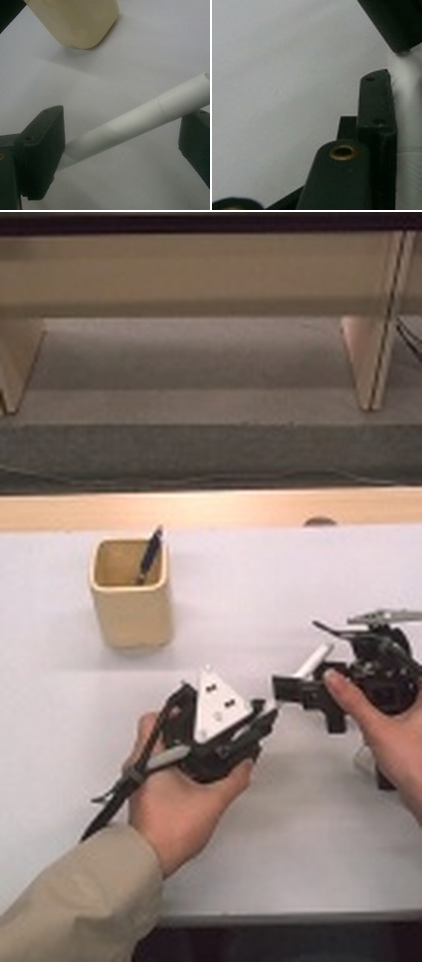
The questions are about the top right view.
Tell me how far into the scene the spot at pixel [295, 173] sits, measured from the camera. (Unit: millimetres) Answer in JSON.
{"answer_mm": 170}
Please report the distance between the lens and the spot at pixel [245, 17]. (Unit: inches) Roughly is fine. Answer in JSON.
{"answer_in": 10}
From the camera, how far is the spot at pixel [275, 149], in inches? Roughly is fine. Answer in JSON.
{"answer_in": 7}
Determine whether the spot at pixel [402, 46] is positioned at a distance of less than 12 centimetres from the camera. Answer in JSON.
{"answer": true}
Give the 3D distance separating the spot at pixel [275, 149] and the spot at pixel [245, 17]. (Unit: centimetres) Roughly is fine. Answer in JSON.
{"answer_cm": 12}
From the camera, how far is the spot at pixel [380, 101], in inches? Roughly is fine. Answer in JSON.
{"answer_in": 3}
